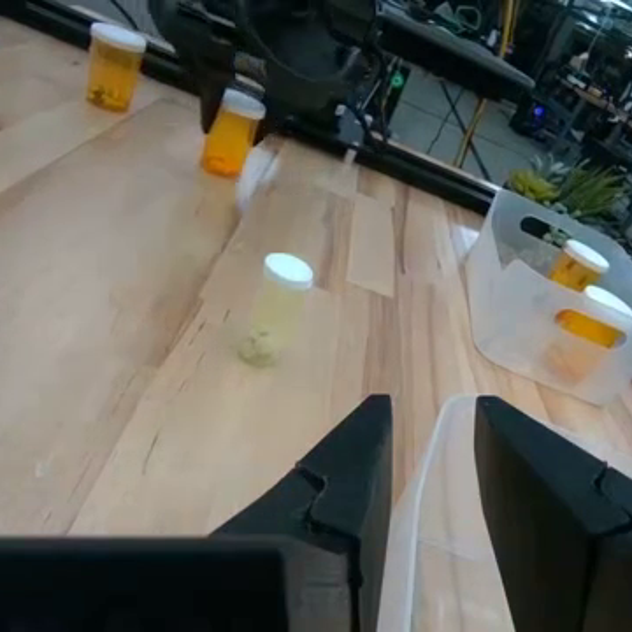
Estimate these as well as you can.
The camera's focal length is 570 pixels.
Tell the distance of the fingers tips to the pale yellow bottle at [287, 283]. Give it in inches.
8 in.

